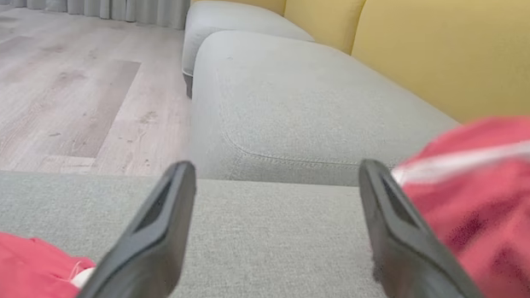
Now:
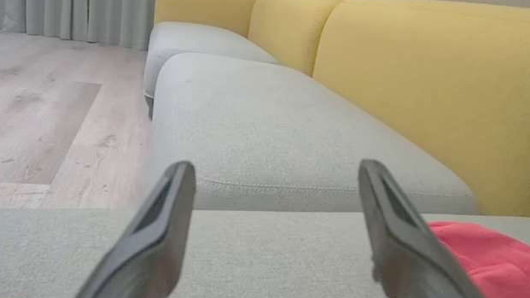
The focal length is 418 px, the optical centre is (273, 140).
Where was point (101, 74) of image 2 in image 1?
[140, 53]
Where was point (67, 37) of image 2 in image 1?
[107, 16]
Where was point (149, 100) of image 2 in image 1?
[188, 78]
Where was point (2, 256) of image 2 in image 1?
[70, 216]
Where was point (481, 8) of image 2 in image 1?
out of view
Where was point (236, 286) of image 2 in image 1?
[294, 253]
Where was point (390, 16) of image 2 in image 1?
out of view
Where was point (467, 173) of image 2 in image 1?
hidden
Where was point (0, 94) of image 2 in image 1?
[45, 71]
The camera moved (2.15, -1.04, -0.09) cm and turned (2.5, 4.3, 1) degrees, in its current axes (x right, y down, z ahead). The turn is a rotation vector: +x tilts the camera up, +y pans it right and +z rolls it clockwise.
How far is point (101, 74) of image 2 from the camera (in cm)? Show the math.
Same point in image 1: (140, 53)
Lens distortion: small
With the camera's turn undone = (140, 53) rotated by (-2.5, -4.3, -1) degrees = (104, 72)
Parallax in x = 104 − 101 = 3 px, too small to triangulate
Depth ≈ 239.0 cm
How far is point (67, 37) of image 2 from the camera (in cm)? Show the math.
Same point in image 1: (107, 16)
Lens distortion: small
With the camera's turn undone = (107, 16) rotated by (-2.5, -4.3, -1) degrees = (70, 35)
Parallax in x = 70 − 67 = 3 px, too small to triangulate
Depth ≈ 327.5 cm
